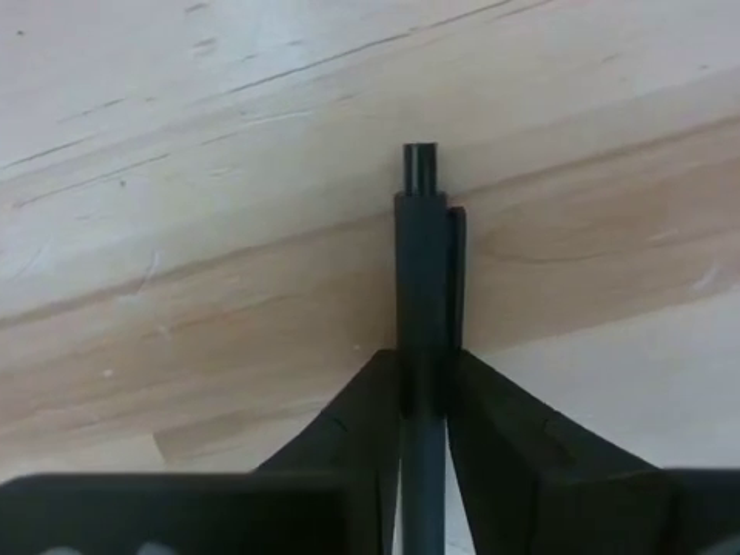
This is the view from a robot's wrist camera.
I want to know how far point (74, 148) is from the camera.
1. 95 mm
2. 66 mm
1. 95 mm
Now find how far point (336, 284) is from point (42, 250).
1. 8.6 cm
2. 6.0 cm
2. 6.0 cm
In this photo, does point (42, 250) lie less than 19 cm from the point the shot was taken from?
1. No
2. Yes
2. Yes
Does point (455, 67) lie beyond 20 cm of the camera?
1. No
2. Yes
1. No
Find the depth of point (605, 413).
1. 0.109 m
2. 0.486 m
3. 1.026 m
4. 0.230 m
1. 0.109 m
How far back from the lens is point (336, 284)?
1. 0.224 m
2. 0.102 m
2. 0.102 m
